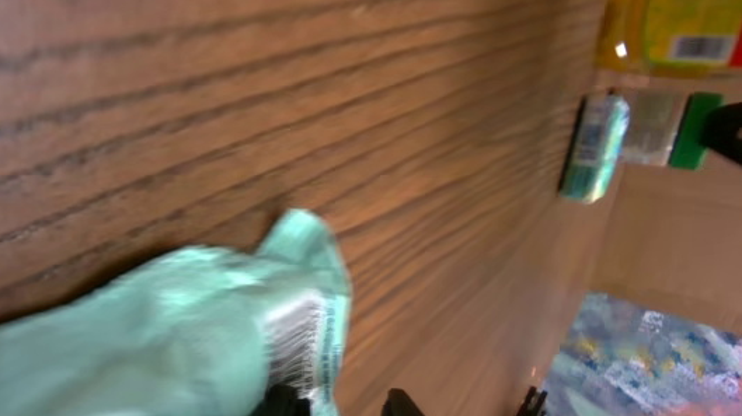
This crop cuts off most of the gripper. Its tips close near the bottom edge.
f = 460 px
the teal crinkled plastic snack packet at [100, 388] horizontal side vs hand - left
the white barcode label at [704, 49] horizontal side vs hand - right
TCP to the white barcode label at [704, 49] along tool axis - 256mm
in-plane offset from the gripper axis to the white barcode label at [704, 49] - right 244mm and up 59mm
